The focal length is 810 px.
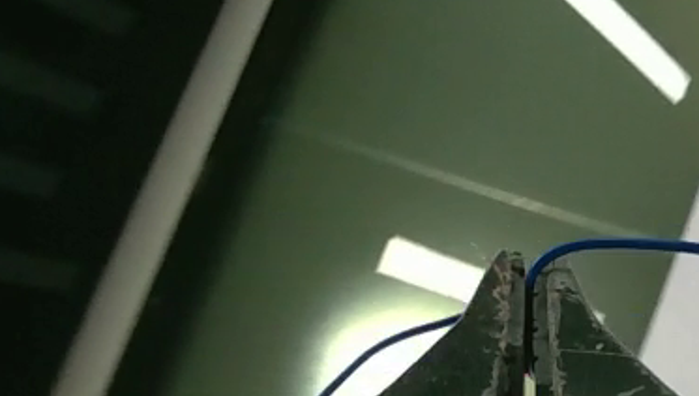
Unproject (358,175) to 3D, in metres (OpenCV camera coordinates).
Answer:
(0.019, -0.035, 1.281)

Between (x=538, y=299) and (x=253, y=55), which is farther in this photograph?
(x=253, y=55)

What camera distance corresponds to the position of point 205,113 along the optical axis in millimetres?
1500

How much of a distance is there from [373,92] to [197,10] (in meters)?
0.428

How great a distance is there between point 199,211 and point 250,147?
0.137 m

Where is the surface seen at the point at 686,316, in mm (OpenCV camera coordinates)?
(323, 116, 739)

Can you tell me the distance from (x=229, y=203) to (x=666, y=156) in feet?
2.664

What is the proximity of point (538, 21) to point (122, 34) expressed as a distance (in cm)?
75.5

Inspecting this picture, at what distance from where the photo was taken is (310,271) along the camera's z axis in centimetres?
130.6

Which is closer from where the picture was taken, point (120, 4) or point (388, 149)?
point (388, 149)

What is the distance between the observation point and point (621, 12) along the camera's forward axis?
1.007 meters

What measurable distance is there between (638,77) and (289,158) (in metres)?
0.636

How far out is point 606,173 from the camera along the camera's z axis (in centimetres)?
96.2

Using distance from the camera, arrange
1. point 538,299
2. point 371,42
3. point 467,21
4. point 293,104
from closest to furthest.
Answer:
point 538,299, point 467,21, point 371,42, point 293,104

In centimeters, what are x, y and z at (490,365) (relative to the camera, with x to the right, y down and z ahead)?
(1.6, 1.9, 9.1)

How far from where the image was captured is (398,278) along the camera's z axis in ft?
3.848

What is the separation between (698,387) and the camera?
715mm

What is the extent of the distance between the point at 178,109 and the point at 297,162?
29.6cm

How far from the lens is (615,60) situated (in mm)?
993

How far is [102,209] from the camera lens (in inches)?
60.57

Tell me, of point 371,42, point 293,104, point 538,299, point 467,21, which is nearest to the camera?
point 538,299

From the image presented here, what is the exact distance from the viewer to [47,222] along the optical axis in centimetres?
151.1

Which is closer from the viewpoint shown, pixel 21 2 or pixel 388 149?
pixel 388 149
